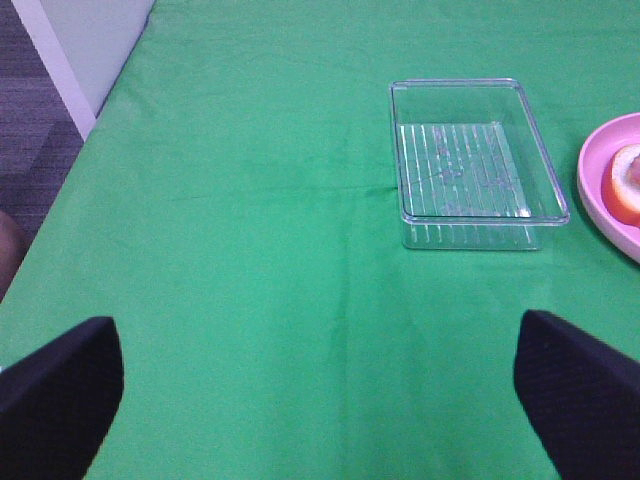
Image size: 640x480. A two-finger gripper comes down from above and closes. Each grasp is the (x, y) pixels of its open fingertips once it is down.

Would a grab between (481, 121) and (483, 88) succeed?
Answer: Yes

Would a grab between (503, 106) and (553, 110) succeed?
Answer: No

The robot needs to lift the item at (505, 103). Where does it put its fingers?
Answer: [[498, 154], [559, 161]]

